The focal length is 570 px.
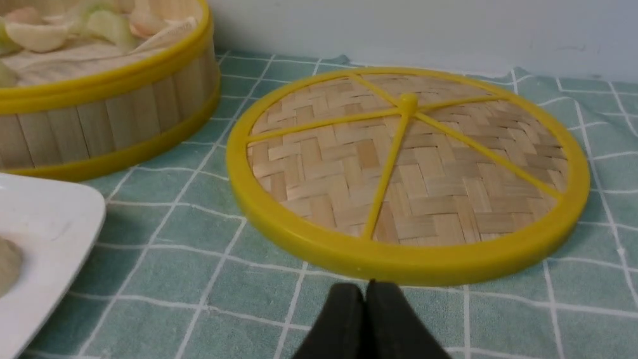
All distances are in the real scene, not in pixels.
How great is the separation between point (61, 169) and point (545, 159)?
0.33m

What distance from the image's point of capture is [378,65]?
0.57m

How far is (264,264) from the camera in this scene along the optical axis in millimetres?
343

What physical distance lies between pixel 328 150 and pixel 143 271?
14.1 cm

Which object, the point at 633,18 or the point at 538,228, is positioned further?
the point at 633,18

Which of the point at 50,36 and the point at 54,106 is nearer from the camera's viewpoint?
the point at 54,106

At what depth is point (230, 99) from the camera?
508mm

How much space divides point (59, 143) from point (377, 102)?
0.22 m

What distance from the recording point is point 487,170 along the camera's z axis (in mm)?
372

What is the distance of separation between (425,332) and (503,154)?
316mm

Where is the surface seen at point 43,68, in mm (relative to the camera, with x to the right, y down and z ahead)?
(-227, -91, 488)

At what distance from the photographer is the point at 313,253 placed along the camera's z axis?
33.7 cm

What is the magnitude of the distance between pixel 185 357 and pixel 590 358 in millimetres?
203

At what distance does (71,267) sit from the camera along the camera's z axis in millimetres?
315

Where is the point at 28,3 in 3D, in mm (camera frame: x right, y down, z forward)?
(-278, -169, 566)

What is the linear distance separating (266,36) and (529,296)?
14.81 inches

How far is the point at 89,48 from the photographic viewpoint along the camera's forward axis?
51.7 cm

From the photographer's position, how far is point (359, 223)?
341 millimetres

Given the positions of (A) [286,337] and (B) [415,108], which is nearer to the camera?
(A) [286,337]

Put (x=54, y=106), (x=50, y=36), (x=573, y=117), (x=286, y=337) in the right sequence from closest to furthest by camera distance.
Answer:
(x=286, y=337), (x=54, y=106), (x=573, y=117), (x=50, y=36)

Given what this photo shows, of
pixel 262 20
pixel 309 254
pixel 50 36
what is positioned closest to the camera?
pixel 309 254

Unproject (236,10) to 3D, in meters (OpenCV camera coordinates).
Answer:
(-0.081, -0.166, 0.571)

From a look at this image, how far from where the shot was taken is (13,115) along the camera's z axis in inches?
14.75
